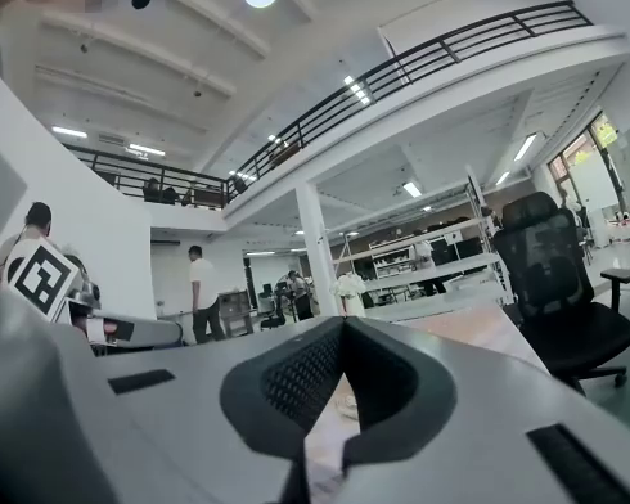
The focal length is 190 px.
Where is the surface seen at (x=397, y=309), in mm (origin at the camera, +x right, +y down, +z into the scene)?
(1060, 780, 2395)

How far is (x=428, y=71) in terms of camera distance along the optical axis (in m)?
1.592

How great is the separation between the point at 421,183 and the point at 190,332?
20.233 ft

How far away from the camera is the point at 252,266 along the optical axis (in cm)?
589.8

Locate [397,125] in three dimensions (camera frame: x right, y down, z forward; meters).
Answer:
(0.904, -1.420, 1.762)

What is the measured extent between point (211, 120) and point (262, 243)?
439.5 cm

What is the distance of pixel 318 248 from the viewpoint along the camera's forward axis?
258.6 cm

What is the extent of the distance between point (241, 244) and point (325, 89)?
17.021 feet

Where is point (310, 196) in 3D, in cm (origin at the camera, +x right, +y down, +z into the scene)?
(-7.7, -79.2, 270.6)

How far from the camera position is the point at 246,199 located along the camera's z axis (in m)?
3.602

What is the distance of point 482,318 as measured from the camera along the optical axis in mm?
492

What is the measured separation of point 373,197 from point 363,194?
386 millimetres

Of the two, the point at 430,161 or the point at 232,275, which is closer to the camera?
the point at 430,161

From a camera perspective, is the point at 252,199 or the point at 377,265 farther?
the point at 377,265

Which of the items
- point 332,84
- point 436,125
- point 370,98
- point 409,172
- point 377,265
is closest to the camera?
point 436,125

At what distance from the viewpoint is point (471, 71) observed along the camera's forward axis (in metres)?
1.068

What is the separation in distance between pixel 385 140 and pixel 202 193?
167.59 inches

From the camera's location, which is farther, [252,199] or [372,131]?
[252,199]

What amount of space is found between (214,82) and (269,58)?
1.617 metres

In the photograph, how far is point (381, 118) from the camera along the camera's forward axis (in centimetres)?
187.3

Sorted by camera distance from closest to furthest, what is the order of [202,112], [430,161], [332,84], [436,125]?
[436,125] < [430,161] < [332,84] < [202,112]

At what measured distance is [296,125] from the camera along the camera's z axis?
119.99 inches

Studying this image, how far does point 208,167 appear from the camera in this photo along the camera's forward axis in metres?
5.742
